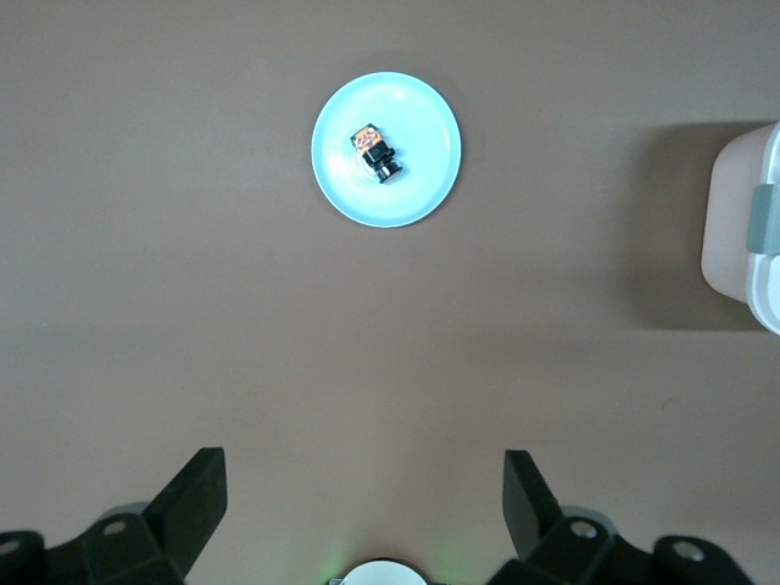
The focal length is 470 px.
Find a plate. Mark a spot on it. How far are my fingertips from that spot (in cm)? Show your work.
Where the fingertips would meet: at (364, 476), depth ≈ 16.4 cm
Plate: at (417, 183), depth ≈ 59.9 cm
Ahead = object depth − fingertip depth = 59.9 − 16.4 = 43.5 cm
Right of the fingertips ≈ 4.0 cm
Down from the fingertips ≈ -20.7 cm
Straight-line distance = √(ahead² + right² + down²) = √(43.5² + 4.0² + (-20.7)²) = 48.3 cm
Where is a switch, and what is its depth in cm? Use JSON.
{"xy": [375, 149], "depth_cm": 57.8}
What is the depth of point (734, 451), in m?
0.645
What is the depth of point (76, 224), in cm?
64.6
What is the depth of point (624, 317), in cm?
62.0
